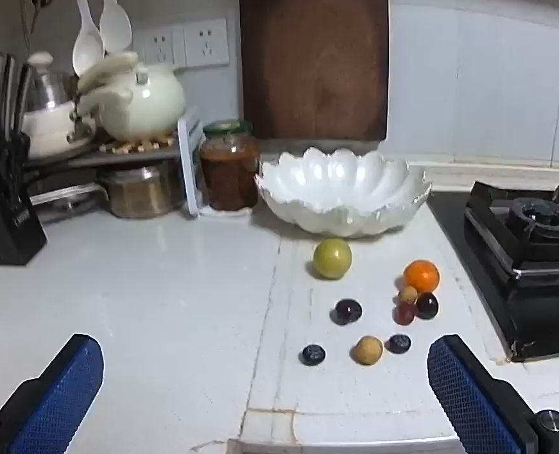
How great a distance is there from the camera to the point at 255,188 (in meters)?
0.672

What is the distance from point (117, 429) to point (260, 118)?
58.6 cm

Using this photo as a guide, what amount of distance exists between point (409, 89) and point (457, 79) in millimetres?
104

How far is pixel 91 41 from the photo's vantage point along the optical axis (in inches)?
23.58

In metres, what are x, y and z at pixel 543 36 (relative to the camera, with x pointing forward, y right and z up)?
(0.603, 0.545, 0.387)

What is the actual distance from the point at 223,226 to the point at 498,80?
0.606 metres

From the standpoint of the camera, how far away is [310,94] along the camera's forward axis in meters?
0.692

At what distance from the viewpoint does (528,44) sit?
618mm

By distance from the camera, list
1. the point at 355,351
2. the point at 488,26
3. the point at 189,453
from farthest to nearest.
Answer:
the point at 488,26, the point at 355,351, the point at 189,453

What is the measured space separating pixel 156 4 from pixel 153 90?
217mm

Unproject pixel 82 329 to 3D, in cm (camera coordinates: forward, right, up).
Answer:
(40.5, -22.7, -11.9)

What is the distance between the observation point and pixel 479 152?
2.418 feet

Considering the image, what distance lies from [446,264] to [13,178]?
64.4 centimetres

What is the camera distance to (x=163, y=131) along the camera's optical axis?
25.26 inches

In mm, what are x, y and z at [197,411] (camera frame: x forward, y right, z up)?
(310, -70, -161)

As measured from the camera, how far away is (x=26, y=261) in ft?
1.753

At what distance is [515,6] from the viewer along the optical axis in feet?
1.921

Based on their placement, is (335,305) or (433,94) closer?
(335,305)

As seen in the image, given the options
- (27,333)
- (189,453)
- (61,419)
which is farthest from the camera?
(27,333)

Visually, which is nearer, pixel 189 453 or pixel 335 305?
pixel 189 453

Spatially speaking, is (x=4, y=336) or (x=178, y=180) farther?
(x=178, y=180)

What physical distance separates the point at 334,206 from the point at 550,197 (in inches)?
15.51

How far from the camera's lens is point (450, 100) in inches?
27.41
